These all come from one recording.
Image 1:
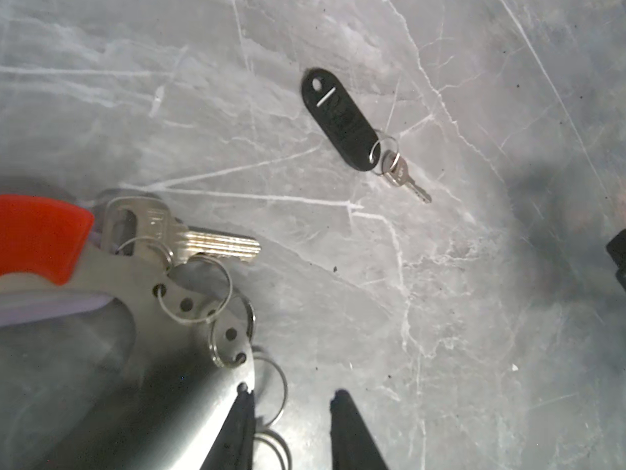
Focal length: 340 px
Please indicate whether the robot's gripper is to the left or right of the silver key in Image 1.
right
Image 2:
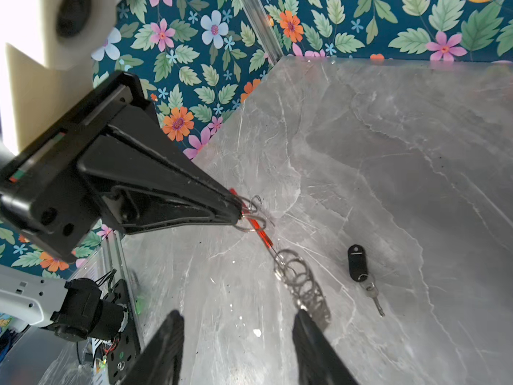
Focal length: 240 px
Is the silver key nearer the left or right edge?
right
